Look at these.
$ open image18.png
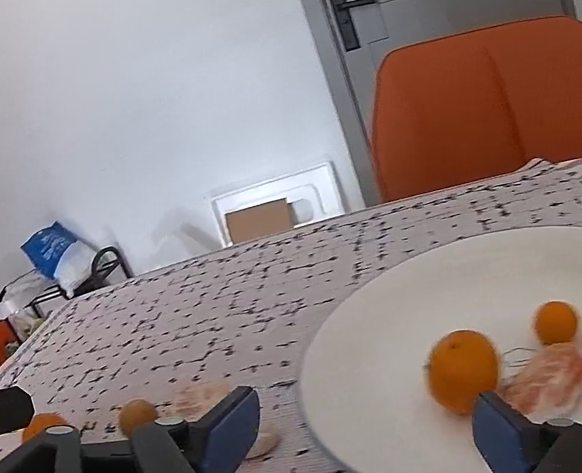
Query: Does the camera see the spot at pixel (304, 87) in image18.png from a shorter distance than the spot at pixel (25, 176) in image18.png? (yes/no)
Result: Yes
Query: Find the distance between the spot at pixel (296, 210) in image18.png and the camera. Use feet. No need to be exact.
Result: It's 6 feet away.
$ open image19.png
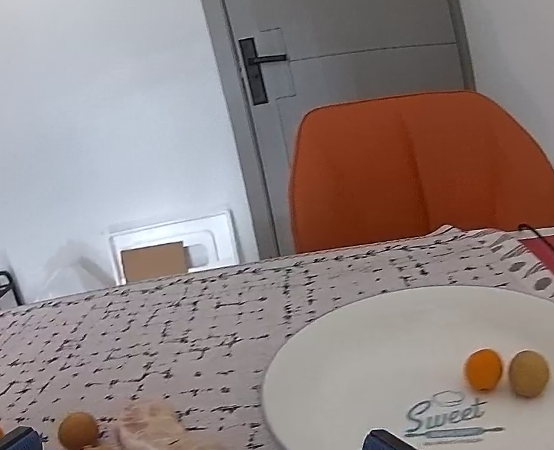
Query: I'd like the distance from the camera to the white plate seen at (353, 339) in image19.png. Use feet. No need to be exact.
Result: Depth: 1 foot.
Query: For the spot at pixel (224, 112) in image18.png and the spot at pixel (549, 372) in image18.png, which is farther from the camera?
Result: That would be the spot at pixel (224, 112) in image18.png.
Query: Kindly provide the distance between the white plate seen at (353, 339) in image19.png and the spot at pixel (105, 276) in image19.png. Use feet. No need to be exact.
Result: 6 feet or so.
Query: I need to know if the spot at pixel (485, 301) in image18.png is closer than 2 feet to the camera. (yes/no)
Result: Yes
